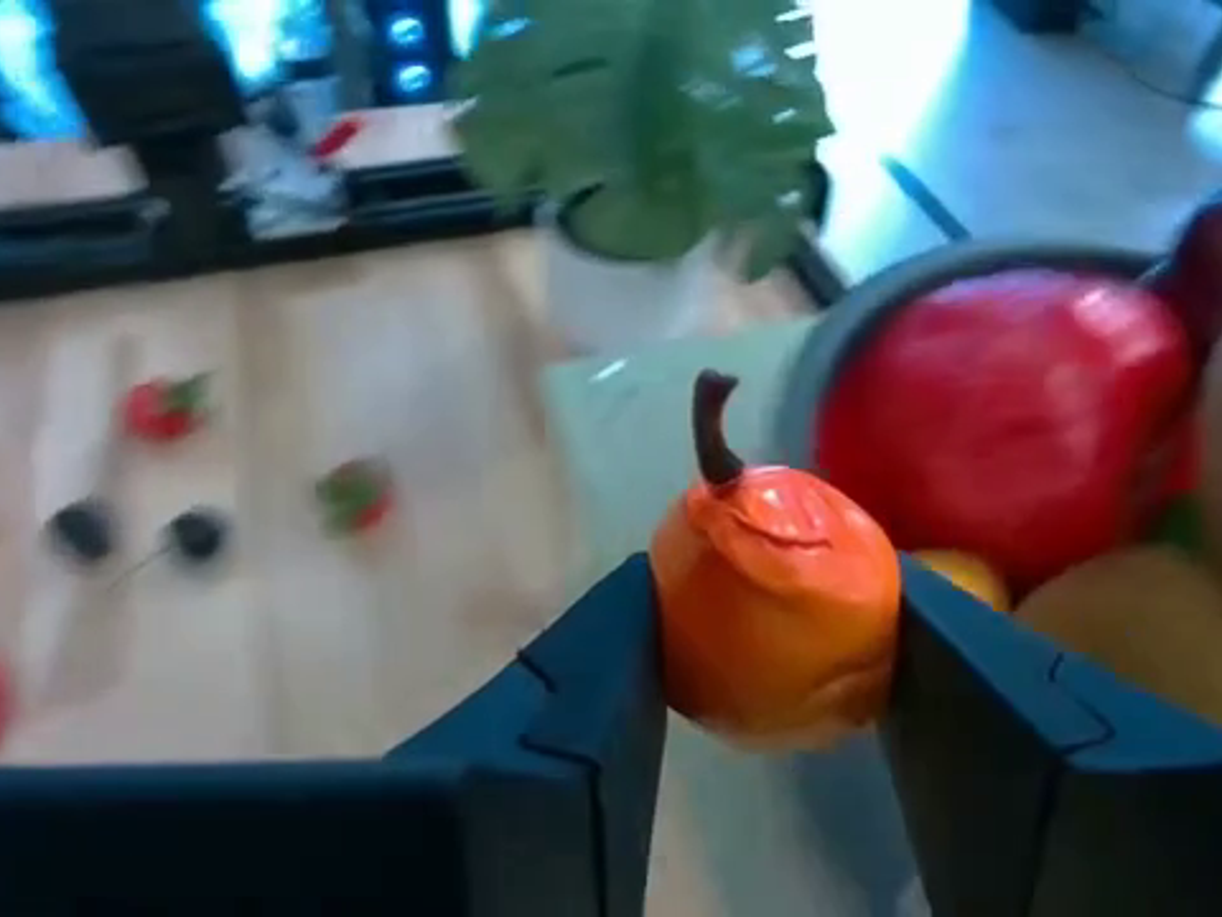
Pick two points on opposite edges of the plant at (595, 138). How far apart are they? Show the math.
Actual span ≈ 15.8 cm
Endpoints: (462, 138), (818, 138)
Span in the image = 818 - 462 = 356 px
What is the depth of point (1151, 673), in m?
0.149
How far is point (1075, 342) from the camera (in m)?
0.177
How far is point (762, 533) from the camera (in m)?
0.088
